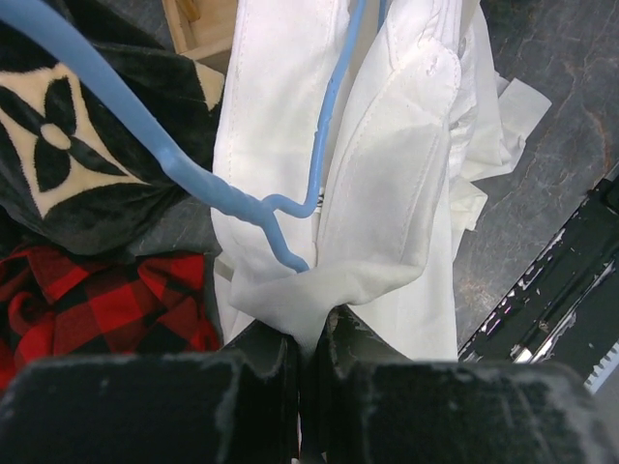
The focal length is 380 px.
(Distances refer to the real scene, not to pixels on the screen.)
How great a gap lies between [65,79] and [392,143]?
33.2 centimetres

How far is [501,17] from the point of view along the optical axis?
473 mm

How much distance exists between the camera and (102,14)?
384mm

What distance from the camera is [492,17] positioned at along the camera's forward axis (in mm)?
473

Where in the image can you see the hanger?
(174, 160)

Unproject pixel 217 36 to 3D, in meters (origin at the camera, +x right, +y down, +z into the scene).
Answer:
(-0.132, -0.262, 0.503)

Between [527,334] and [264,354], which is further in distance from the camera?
[527,334]

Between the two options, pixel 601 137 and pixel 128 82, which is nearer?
pixel 128 82

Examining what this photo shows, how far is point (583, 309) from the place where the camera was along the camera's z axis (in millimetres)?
406

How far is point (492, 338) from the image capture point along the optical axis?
41.2 cm

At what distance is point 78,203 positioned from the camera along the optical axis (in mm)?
368

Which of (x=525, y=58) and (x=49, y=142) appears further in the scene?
(x=525, y=58)

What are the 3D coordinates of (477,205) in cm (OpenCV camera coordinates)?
(18.5, -3.0, 43.0)

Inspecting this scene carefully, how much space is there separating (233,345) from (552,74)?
53.0 centimetres

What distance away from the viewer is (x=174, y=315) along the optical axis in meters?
0.386

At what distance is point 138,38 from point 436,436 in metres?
0.478

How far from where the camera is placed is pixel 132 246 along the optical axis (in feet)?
1.548

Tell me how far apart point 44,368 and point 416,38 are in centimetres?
15.6
